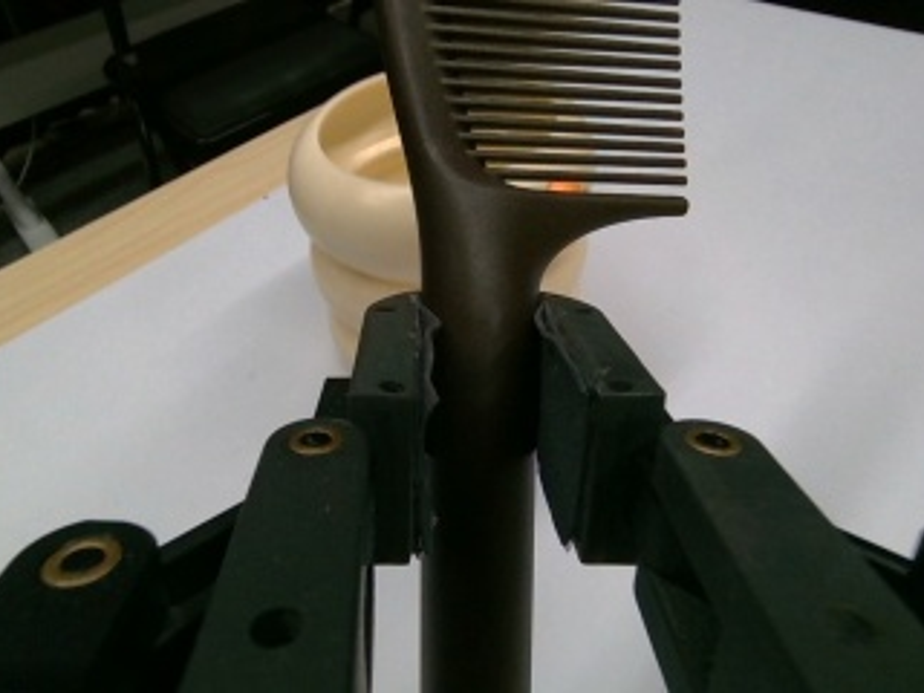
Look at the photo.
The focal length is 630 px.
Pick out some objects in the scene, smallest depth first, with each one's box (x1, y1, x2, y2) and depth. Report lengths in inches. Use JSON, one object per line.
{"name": "cream ceramic pot", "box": [289, 75, 586, 358], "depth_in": 7.5}
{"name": "black chair", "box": [101, 0, 381, 185], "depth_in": 39.3}

